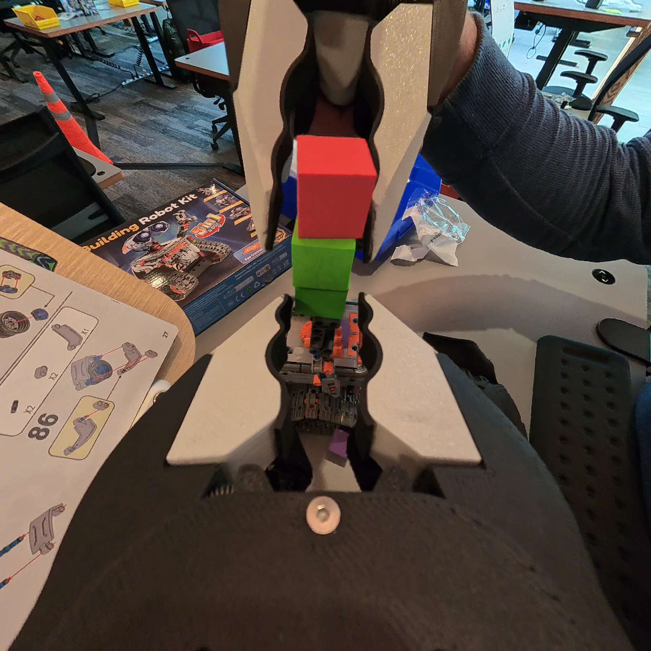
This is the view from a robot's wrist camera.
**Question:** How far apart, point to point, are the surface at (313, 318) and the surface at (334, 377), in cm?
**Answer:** Approximately 8 centimetres.

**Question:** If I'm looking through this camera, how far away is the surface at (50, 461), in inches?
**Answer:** Approximately 5 inches.

